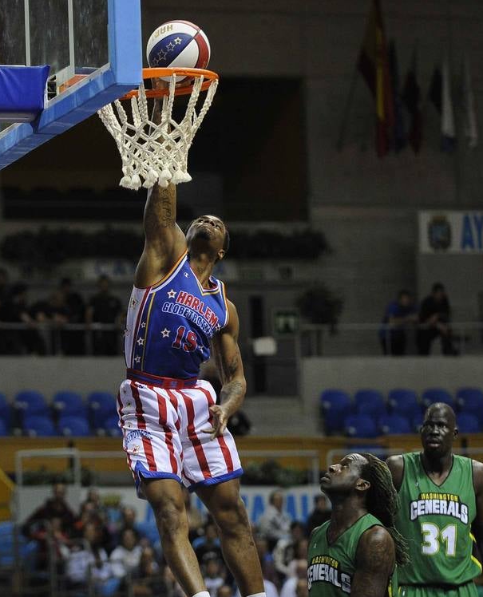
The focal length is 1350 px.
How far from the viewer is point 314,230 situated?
27542 millimetres

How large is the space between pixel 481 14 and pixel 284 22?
14.4 ft

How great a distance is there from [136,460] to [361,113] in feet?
74.1

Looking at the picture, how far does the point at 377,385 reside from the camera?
23.8 meters

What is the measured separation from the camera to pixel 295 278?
89.7ft

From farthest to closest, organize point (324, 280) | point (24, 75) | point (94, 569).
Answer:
point (324, 280) → point (94, 569) → point (24, 75)

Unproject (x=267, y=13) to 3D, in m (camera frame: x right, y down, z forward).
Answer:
(0.55, -5.95, 28.24)

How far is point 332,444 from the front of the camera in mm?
20603

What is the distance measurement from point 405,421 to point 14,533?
26.9 feet

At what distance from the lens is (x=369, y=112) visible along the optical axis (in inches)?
1132

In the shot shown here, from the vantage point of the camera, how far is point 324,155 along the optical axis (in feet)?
93.5

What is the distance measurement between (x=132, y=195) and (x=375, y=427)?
27.0ft

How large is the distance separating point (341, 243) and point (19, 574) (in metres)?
14.0

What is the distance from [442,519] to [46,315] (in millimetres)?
15907

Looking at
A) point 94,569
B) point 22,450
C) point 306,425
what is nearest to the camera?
point 94,569

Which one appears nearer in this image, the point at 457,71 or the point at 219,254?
the point at 219,254

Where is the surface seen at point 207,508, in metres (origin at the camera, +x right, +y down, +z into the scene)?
(-0.18, 1.11, 7.20)

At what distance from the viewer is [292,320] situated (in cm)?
2733

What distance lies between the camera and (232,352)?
731cm

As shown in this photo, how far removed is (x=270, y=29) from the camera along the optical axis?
28.3 m

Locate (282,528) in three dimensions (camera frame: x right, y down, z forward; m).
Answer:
(0.50, 2.83, 16.71)

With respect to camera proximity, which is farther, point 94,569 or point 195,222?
point 94,569

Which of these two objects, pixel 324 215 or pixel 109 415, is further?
pixel 324 215
